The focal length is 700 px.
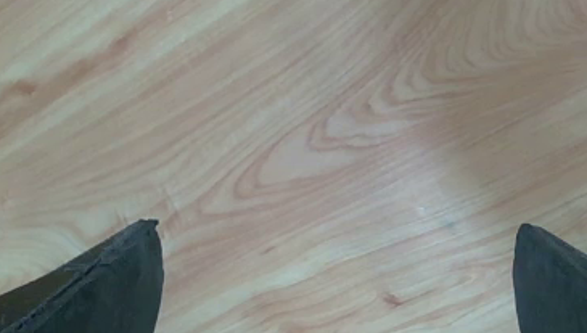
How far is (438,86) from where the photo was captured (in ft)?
0.926

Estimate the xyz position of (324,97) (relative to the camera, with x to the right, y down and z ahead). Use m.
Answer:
(0.014, -0.030, 0.297)

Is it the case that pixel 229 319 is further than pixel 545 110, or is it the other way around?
pixel 229 319

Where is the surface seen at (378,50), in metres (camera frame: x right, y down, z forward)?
(0.036, -0.048, 0.285)

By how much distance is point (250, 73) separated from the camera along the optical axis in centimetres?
30.3

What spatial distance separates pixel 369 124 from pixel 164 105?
0.307 feet

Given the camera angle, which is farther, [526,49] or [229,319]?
[229,319]

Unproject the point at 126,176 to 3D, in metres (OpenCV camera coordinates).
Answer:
(-0.078, 0.004, 0.334)

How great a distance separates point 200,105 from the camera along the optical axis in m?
0.314

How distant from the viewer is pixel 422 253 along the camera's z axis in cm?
30.5

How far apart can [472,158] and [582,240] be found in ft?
0.190

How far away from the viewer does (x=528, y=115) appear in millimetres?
275

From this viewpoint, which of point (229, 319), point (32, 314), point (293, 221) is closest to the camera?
point (32, 314)

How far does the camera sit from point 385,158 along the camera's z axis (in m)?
0.297

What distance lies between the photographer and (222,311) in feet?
1.118

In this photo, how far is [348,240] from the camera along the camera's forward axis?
31.2 centimetres

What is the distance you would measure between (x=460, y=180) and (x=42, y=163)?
0.654ft

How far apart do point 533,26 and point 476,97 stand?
35 millimetres

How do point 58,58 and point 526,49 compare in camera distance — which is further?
point 58,58

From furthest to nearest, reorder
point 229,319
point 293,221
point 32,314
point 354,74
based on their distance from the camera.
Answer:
point 229,319, point 293,221, point 354,74, point 32,314

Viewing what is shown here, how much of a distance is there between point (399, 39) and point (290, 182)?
80 millimetres

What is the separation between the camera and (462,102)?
281 mm

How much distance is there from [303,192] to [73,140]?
0.114m
